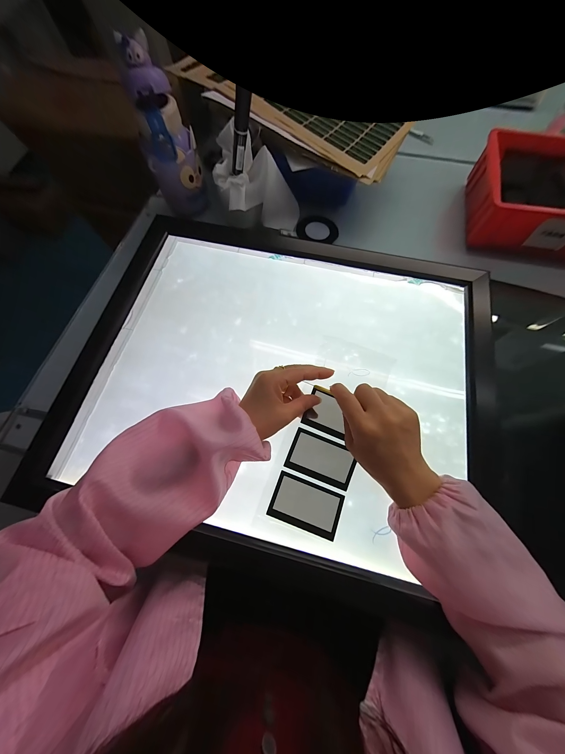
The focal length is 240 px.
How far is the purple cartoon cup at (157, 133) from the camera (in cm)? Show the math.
Endpoints: (139, 27), (187, 217)
Physical size ≈ 32.8 cm
Apparent size = √((187 − 139)² + (217 − 27)²) = 196 px
Distance from the camera = focal length × physical size ÷ apparent size = 240 × 32.8 ÷ 196 = 40.2 cm
